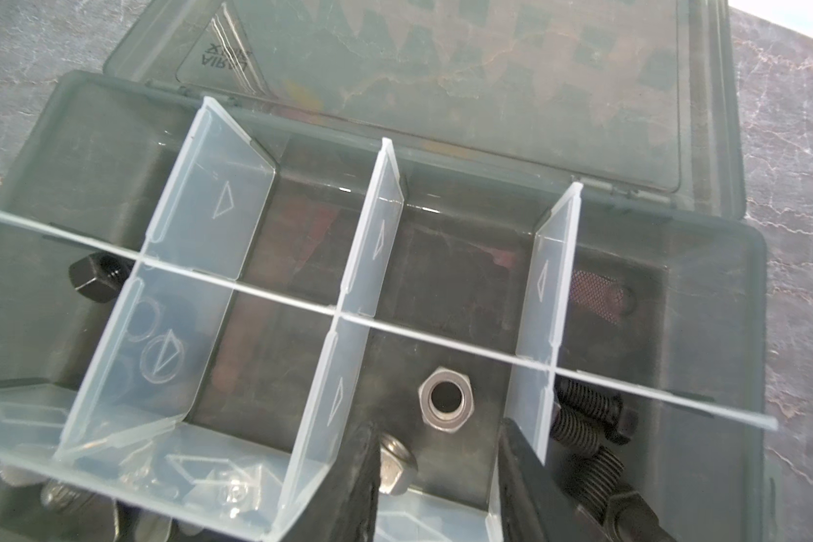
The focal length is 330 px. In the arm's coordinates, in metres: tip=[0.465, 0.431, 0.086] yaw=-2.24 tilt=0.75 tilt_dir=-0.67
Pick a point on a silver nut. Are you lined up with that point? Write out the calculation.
Silver nut: pixel (444, 393)
Spot straight below the gripper: (436, 415)
Gap right in the picture: about 0.004 m
Gap up in the picture: about 0.008 m
Picture right, in the arm's axes = (cos(yaw), sin(yaw)) = (cos(-2.24), sin(-2.24)) = (-0.620, -0.784)
Picture up, in the arm's axes = (-sin(yaw), cos(yaw)) = (0.784, -0.620)
Move = gap right * picture right + gap up * picture up = 0.004 * (-0.620, -0.784) + 0.008 * (0.784, -0.620) = (0.004, -0.008) m
New position = tip + move = (0.465, 0.431) + (0.004, -0.008) = (0.469, 0.423) m
Length of the move = sqrt(0.004^2 + (-0.008)^2) = 0.009 m
Lined up (within 0.02 m)? 0.009 < 0.02, so yes
